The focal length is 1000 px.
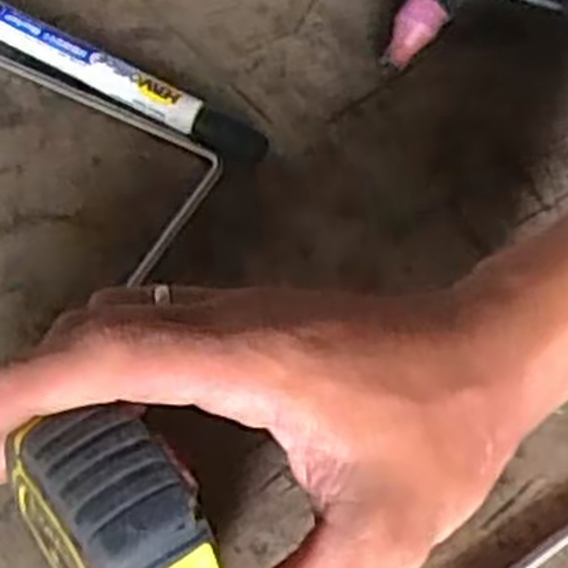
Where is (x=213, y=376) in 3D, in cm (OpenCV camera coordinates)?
(-1.8, 2.4, 25.9)

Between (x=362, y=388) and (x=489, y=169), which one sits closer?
(x=362, y=388)

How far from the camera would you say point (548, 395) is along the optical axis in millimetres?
290

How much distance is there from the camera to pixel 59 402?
0.246 meters

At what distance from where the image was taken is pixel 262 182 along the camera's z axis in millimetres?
379

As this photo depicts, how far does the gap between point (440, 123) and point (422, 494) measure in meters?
0.179

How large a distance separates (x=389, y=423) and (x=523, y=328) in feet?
0.159

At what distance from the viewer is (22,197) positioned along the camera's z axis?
371 mm

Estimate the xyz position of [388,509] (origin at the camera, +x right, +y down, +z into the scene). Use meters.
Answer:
(0.026, 0.057, 0.264)

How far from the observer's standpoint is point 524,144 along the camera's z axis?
1.309ft

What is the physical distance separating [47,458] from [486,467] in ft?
0.390

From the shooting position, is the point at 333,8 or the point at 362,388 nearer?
the point at 362,388

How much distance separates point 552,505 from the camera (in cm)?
31.7

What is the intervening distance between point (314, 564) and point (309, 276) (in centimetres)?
12.6

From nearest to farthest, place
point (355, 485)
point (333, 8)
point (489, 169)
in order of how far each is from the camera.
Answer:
point (355, 485)
point (489, 169)
point (333, 8)

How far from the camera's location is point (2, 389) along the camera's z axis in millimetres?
244

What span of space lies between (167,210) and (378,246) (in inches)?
3.10

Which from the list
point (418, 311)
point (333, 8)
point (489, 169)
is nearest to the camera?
point (418, 311)

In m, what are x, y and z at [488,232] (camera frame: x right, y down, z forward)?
(0.073, -0.019, 0.376)

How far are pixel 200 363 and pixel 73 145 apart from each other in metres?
0.161

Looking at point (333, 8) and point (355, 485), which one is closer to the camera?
point (355, 485)

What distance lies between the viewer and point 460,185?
38.6 centimetres

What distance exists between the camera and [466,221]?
0.377 metres
